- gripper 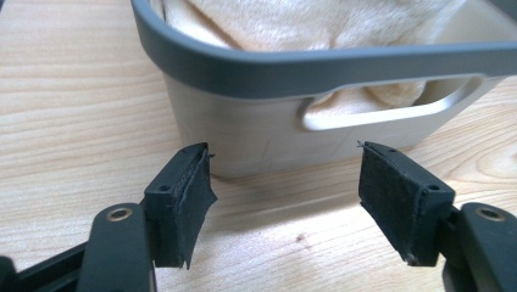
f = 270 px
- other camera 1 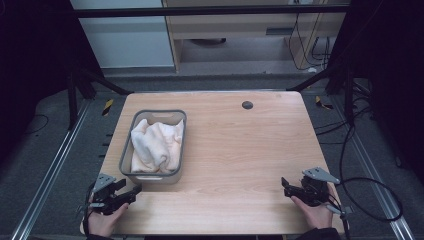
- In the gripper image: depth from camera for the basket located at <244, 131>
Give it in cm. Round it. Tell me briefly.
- 11 centimeters, roughly.
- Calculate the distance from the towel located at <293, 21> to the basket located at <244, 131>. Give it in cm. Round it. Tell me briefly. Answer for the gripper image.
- Around 7 centimeters, point to point.
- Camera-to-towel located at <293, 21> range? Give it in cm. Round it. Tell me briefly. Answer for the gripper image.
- Maybe 14 centimeters.
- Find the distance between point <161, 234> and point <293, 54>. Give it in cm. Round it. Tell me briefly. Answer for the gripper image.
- That's roughly 6 centimeters.
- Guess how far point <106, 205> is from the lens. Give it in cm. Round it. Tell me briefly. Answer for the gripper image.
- 13 centimeters.
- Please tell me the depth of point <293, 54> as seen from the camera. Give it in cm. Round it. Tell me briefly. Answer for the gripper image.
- 8 centimeters.
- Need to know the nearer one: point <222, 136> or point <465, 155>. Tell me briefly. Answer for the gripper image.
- Point <222, 136> is closer to the camera.
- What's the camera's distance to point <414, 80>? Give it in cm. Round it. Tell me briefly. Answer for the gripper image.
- Somewhere near 10 centimeters.
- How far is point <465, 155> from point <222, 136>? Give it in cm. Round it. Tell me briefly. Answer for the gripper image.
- Just about 18 centimeters.
